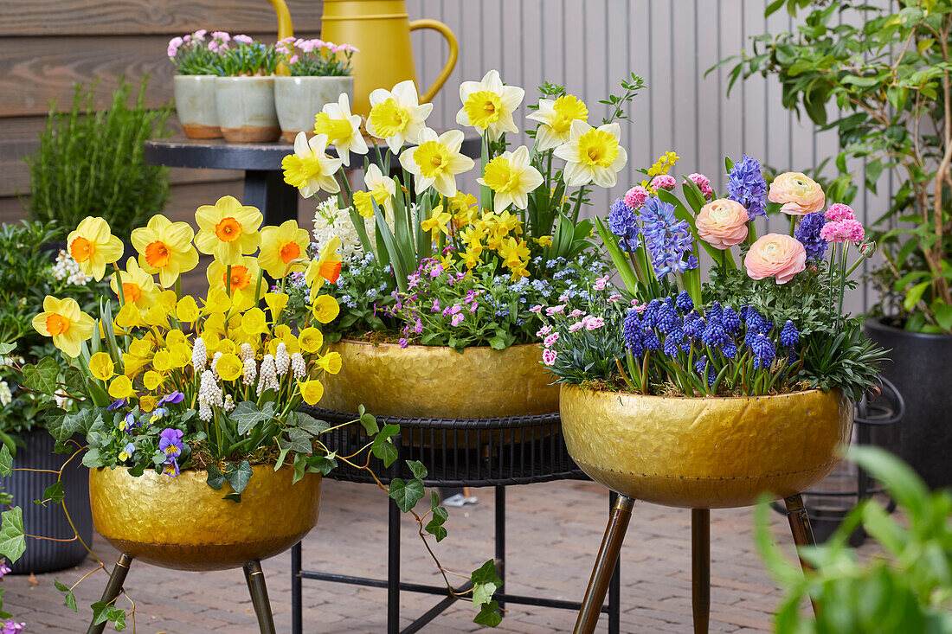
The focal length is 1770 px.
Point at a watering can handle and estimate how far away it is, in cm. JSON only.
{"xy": [448, 60], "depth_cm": 371.5}
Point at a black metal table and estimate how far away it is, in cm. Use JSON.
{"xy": [258, 166], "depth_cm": 316.9}
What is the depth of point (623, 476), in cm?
227.9
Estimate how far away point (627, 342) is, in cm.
227.9
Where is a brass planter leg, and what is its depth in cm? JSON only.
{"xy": [800, 529], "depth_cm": 236.9}
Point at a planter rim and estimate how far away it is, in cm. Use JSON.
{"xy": [691, 397], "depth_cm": 224.7}
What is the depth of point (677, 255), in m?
2.248
